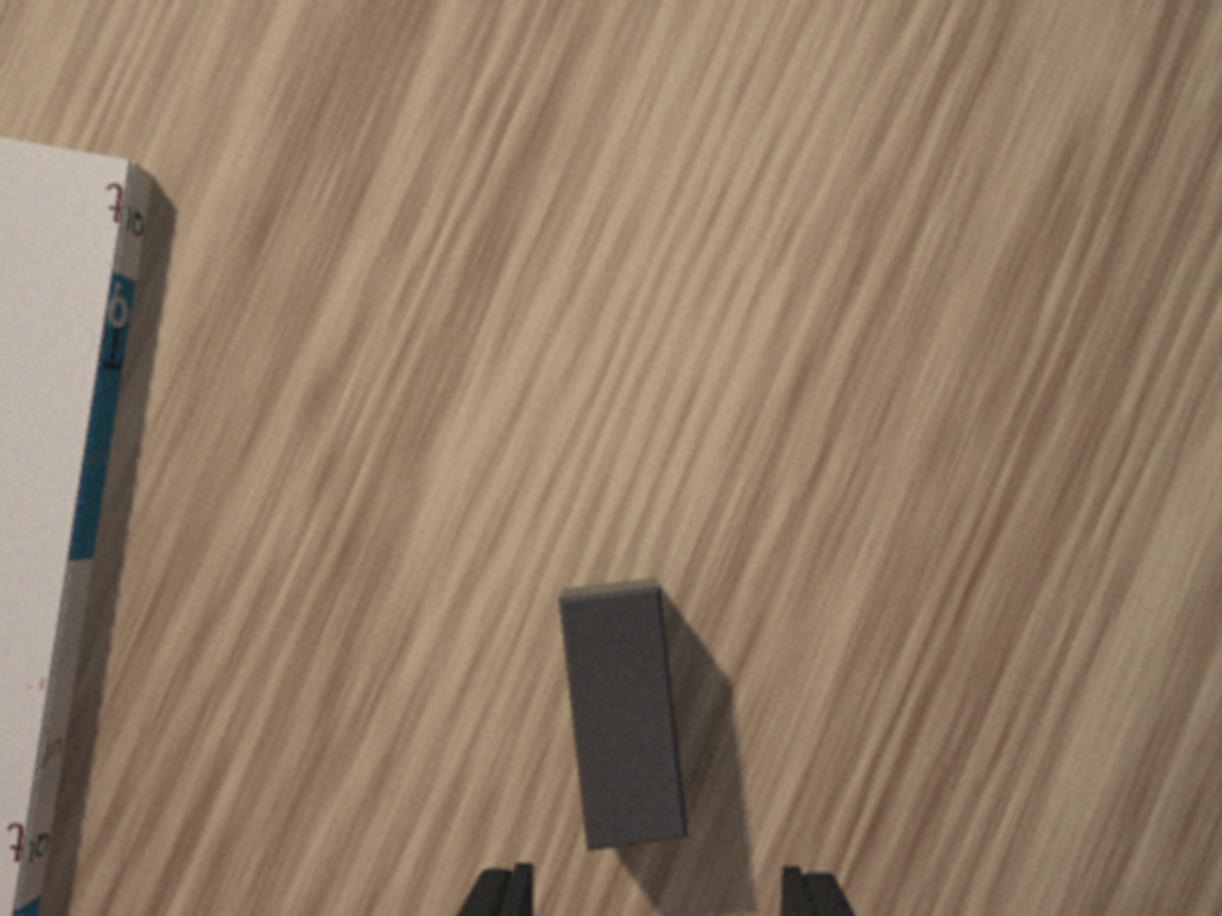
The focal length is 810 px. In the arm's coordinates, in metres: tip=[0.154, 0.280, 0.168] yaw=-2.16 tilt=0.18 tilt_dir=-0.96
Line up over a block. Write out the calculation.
Block: pixel (623, 713)
Where the gripper would land: (629, 685)
Error right in the image ≈ -0.002 m
Error up in the image ≈ -0.007 m
Image right, in the arm's axes = (cos(yaw), sin(yaw)) = (cos(-2.16), sin(-2.16)) = (-0.556, -0.831)
Image up, in the arm's axes = (-sin(yaw), cos(yaw)) = (0.831, -0.556)
Move = error right · image right + error up · image up = -0.002 · (-0.556, -0.831) + (-0.007) · (0.831, -0.556) = (-0.005, 0.006) m
Goal = tip + move = (0.154, 0.280) + (-0.005, 0.006) = (0.149, 0.286) m
Distance to move = √((-0.005)² + 0.006²) = 0.008 m
Lined up to begin with (within 0.02 m)? 0.008 < 0.02, so yes
